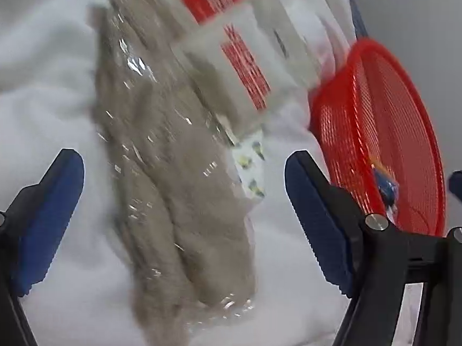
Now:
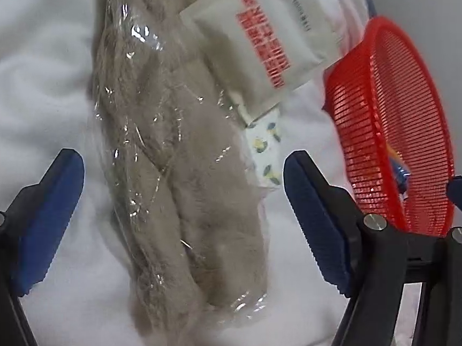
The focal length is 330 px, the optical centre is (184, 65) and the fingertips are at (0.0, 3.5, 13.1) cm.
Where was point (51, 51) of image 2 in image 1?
[60, 81]
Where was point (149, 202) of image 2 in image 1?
[146, 208]
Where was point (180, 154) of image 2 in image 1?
[173, 170]
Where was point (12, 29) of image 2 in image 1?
[25, 62]
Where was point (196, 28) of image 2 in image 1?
[186, 59]
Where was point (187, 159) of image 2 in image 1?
[179, 174]
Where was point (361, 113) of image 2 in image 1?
[346, 130]
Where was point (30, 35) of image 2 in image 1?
[41, 68]
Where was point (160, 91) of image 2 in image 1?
[154, 114]
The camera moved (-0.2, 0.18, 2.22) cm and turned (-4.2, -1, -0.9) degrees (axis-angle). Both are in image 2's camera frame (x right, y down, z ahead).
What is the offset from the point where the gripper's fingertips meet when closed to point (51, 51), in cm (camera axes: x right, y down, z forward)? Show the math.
In image 1: (60, 81)
Lens distortion: small
Without the rotation = (60, 81) rotated by (4.2, 1, 0.9) degrees = (67, 55)
Parallax in x = 67 - 51 = 16 px
Pixels from centre = 67 - 184 = -117 px
Depth = (focal length * move right - pixels from centre * move ahead) / parallax = (330 * (-0.2) - (-117) * 2.22) / 16 = (-66 - (-259.74)) / 16 = 193.74 / 16 = 12.1 cm
Right of the camera ≈ -5.2 cm
Down from the camera ≈ -0.6 cm
Offset = (right, down, depth) - fingertips = (-5.2, -0.6, 12.1) - (0.0, 3.5, 13.1) = (-5.2, -4.1, -1.0) cm
Would the fingertips close on that exact spot? no
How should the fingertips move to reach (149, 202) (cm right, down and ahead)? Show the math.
In image 1: (146, 208)
Lens distortion: too large to triangulate
Estimated depth ≈ 11.7 cm
Right of the camera ≈ -1.3 cm
Down from the camera ≈ 5.2 cm
Offset = (right, down, depth) - fingertips = (-1.3, 5.2, 11.7) - (0.0, 3.5, 13.1) = (-1.3, 1.7, -1.4) cm
Would the fingertips close on that exact spot? maybe
